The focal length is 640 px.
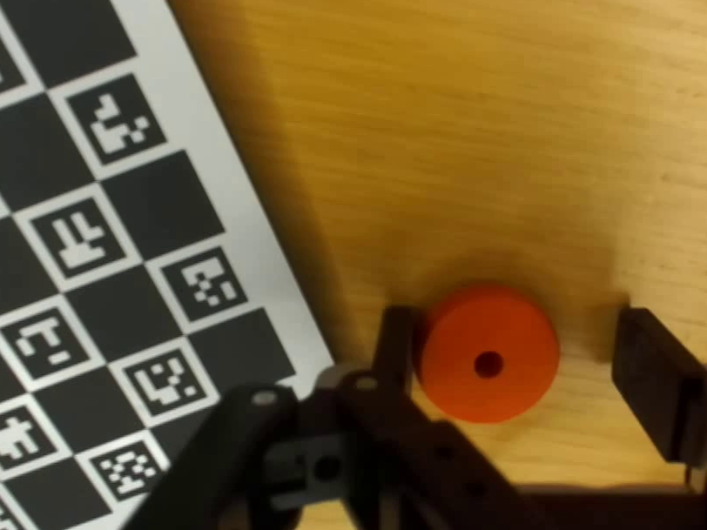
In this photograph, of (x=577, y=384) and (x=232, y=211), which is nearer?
(x=232, y=211)

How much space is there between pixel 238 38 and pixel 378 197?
48 millimetres

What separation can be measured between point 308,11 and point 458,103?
0.040m

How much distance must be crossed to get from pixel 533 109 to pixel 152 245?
0.094 meters

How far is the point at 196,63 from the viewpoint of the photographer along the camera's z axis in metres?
0.134

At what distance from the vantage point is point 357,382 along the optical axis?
0.405ft

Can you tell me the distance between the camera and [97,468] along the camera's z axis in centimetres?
16.9

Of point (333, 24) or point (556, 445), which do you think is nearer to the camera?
point (333, 24)

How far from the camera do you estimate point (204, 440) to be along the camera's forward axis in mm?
107

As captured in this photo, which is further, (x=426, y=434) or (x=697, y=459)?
(x=697, y=459)

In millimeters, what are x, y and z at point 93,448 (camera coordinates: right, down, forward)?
(-65, 46, 167)

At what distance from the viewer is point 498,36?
0.144m

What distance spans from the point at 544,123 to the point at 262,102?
0.067 m

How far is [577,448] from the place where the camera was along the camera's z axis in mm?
180

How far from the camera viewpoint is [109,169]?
14.0 cm

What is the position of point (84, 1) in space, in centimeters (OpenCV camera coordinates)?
(-5.2, -5.1, 12.7)

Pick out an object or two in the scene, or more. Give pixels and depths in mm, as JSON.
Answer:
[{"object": "orange circle", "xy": [486, 357], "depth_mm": 163}]

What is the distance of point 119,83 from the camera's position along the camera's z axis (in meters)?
0.133
